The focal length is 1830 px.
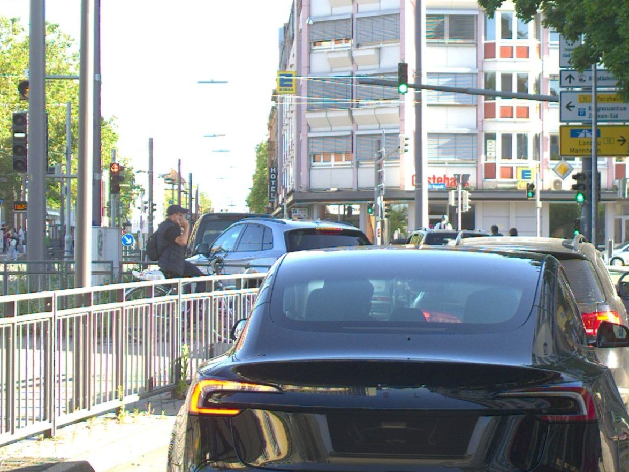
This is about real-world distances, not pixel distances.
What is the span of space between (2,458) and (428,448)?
16.4 feet

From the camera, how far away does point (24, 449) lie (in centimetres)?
1132

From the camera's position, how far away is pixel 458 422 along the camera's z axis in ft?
21.6

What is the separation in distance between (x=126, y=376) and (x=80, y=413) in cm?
66

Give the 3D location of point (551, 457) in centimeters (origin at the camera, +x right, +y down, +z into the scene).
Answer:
(83, 77, 643)

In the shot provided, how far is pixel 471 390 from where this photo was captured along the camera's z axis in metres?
6.63

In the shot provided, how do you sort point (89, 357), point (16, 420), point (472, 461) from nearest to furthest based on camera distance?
point (472, 461) → point (16, 420) → point (89, 357)

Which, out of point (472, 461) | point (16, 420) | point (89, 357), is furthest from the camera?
point (89, 357)

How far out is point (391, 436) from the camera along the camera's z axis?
6.60 meters

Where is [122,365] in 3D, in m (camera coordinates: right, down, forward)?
(-1.35, 0.91, 12.92)

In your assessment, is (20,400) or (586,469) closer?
(586,469)

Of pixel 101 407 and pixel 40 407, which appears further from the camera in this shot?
pixel 101 407

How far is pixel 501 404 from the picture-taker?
21.9 ft

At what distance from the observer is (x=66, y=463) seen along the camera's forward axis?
10.9 m

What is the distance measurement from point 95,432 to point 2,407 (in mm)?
1757

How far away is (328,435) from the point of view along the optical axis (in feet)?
20.7

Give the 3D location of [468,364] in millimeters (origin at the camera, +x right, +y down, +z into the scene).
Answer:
(559, 460, 6630)

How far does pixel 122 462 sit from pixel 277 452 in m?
4.87

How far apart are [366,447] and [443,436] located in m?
0.28

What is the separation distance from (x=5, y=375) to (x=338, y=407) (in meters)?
4.49

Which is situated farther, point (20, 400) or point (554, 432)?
point (20, 400)

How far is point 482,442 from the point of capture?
21.7ft

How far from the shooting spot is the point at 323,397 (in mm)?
6736
